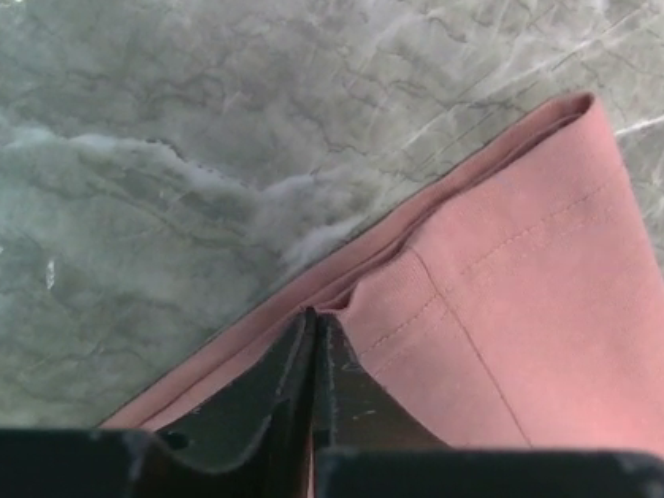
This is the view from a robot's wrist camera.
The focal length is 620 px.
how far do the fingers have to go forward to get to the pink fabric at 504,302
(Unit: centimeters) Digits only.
2.0
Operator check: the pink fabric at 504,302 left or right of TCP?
right
